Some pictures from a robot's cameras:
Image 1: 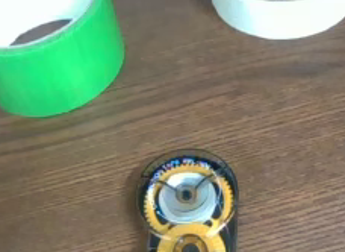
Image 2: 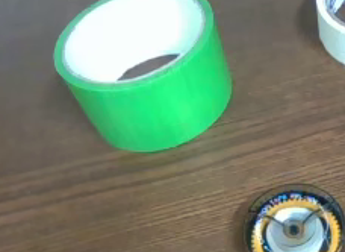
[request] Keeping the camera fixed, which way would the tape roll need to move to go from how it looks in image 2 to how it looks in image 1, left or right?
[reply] left
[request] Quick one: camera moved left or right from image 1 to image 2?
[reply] left
